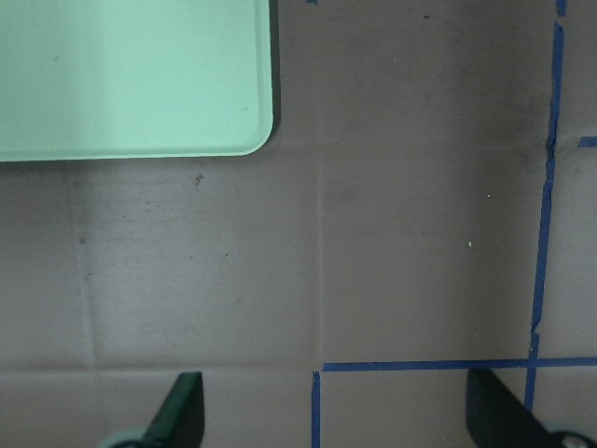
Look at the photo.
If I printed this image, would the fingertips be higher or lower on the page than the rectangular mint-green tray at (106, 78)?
The fingertips are lower in the image.
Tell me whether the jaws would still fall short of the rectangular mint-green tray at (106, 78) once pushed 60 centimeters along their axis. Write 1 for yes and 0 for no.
0
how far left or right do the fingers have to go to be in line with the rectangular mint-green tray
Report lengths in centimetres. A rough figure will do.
20 centimeters left.
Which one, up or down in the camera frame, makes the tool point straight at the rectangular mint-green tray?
That's a move up.
